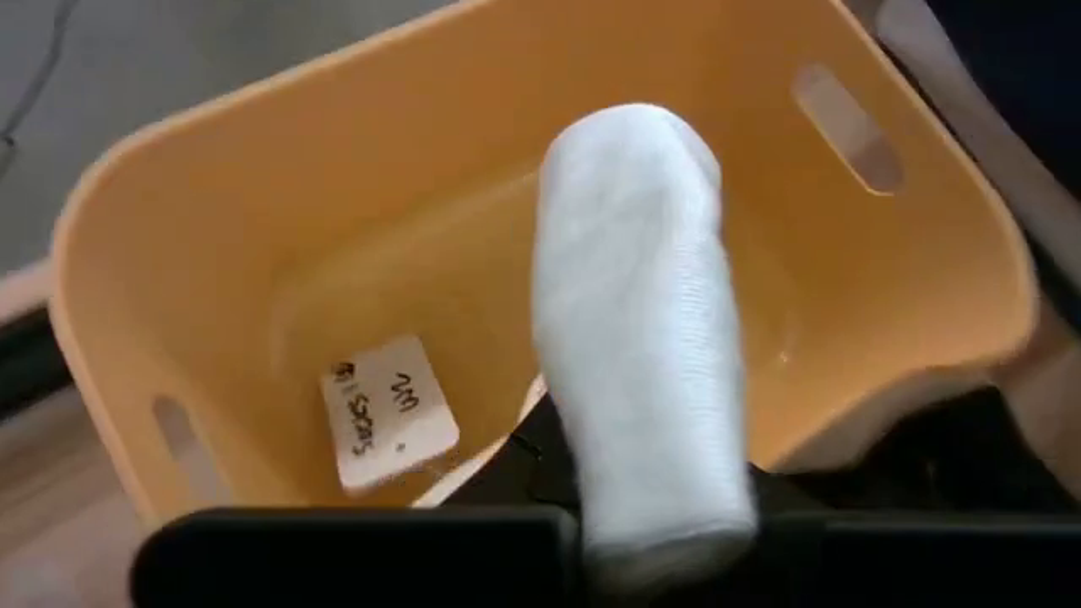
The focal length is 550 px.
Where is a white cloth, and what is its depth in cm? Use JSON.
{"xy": [642, 304], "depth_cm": 7.4}
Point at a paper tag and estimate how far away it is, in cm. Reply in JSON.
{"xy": [389, 414], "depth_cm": 18.2}
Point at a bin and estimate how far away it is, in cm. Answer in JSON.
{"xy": [205, 220], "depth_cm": 13.4}
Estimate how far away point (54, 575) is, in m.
0.16
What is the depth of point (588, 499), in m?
0.07
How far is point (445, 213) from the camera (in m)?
0.20
